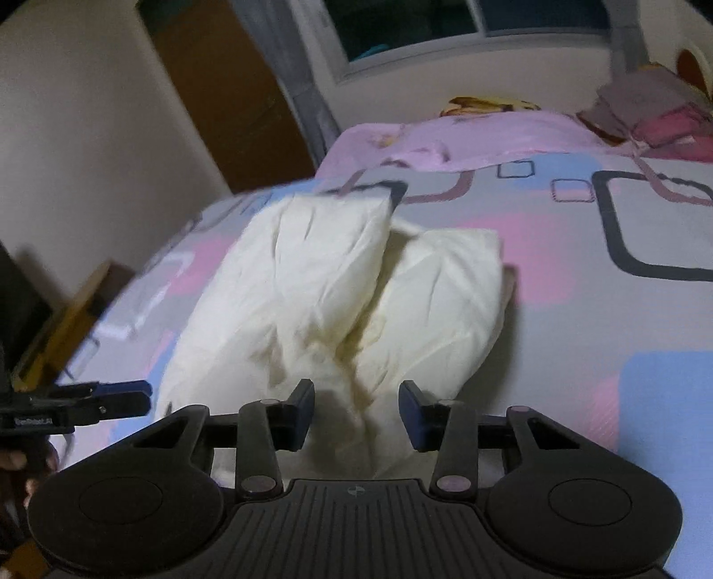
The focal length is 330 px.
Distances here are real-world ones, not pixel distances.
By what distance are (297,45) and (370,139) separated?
41.57 inches

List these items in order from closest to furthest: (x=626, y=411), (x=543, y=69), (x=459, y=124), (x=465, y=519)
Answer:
(x=465, y=519) → (x=626, y=411) → (x=459, y=124) → (x=543, y=69)

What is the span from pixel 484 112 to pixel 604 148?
799 mm

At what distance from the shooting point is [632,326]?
0.784ft

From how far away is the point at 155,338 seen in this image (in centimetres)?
50.0

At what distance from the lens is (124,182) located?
1.725 m

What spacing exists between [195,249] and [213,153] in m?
2.015

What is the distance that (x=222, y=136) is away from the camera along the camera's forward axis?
6.775ft

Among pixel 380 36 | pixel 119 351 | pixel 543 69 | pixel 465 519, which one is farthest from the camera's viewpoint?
pixel 380 36

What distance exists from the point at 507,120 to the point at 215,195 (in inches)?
94.15

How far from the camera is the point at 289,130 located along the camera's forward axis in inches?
75.24

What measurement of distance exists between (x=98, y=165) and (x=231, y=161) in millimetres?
1036

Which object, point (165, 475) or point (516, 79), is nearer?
point (165, 475)

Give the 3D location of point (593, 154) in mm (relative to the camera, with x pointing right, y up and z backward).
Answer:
(440, 293, -461)

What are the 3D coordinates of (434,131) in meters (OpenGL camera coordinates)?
(0.194, 0.469, -0.769)

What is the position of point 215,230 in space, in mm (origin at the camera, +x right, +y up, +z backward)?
(-347, 193, -730)

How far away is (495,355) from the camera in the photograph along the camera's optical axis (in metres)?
0.287

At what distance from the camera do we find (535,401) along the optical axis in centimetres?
24.1

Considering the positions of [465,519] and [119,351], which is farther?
[119,351]

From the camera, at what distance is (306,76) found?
158.1cm

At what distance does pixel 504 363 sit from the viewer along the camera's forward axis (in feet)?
0.914

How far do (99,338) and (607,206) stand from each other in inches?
39.91

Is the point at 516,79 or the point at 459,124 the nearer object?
the point at 459,124
